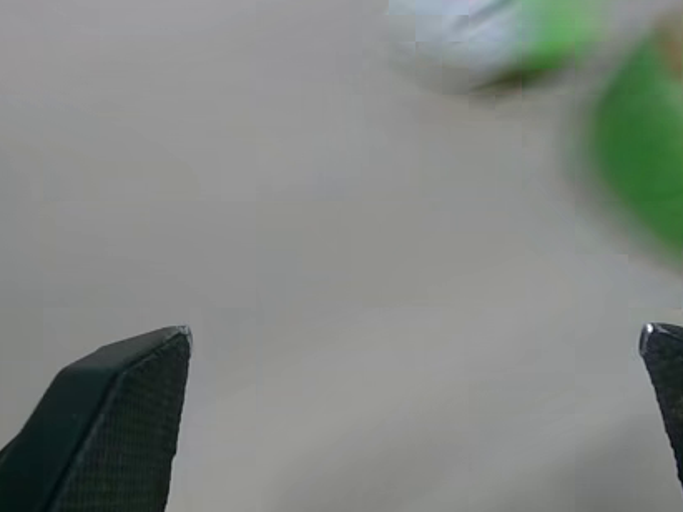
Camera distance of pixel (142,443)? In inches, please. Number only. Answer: 3.1
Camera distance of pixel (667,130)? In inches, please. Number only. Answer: 8.4
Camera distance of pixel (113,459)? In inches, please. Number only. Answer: 2.7
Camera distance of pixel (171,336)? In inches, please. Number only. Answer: 3.7
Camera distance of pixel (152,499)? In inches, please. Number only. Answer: 3.2
